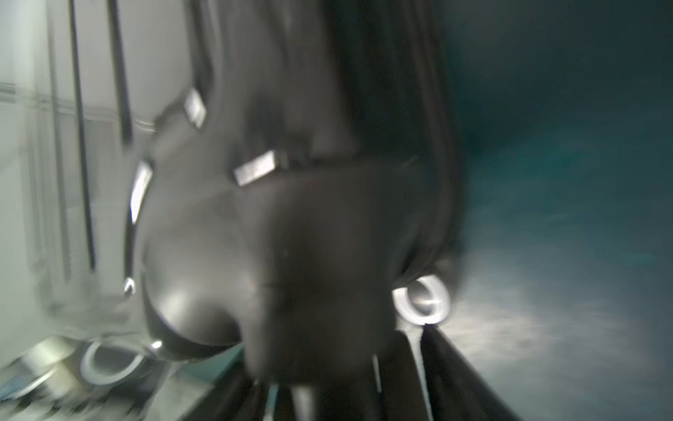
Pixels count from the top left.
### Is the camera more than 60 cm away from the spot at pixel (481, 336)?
nope

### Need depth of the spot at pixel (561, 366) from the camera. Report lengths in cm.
20 cm

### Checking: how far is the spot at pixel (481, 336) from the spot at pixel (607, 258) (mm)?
118 mm

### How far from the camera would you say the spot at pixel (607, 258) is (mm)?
183 mm

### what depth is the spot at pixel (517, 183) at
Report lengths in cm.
21 cm

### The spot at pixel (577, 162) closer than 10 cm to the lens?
nope

